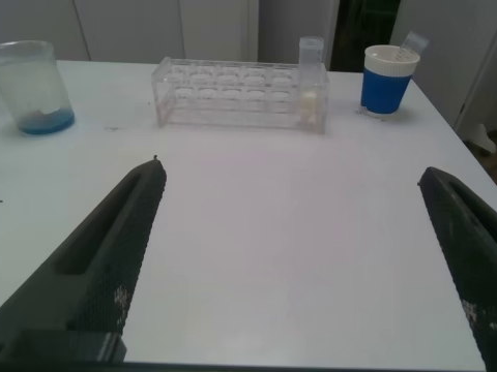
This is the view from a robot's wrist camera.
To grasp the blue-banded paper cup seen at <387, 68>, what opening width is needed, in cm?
It measures about 6.3 cm.
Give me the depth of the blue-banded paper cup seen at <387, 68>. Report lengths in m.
0.468 m or so.
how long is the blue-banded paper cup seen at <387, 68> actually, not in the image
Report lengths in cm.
It's about 10.4 cm long.
